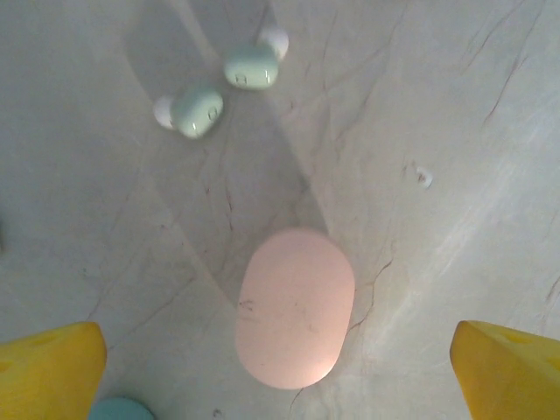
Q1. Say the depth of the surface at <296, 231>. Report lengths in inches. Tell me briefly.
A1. Roughly 5.0 inches from the viewpoint.

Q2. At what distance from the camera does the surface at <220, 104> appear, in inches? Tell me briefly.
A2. 5.3 inches, roughly.

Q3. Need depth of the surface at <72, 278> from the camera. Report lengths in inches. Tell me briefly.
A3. 6.0 inches.

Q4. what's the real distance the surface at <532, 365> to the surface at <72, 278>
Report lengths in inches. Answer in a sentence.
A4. It's about 6.5 inches.

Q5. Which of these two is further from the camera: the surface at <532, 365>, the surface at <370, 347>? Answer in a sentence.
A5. It would be the surface at <370, 347>.

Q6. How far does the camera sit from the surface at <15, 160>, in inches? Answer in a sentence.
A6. That's 5.9 inches.

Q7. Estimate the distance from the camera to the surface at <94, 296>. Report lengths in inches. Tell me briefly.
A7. 6.0 inches.

